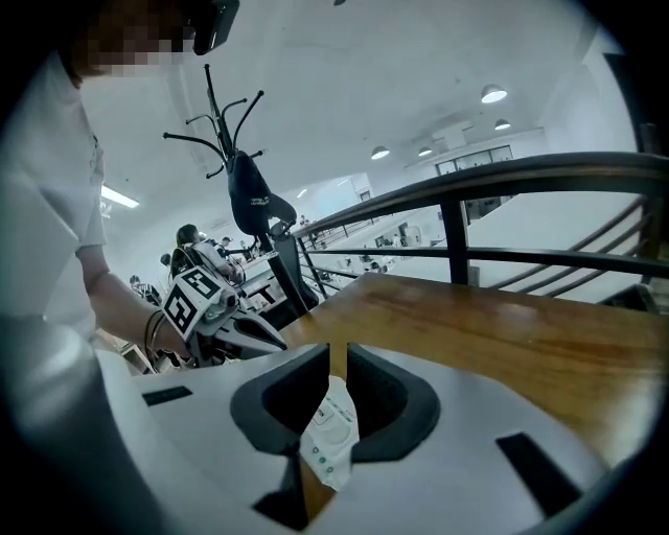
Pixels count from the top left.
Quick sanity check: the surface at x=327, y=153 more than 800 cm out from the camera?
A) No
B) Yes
A

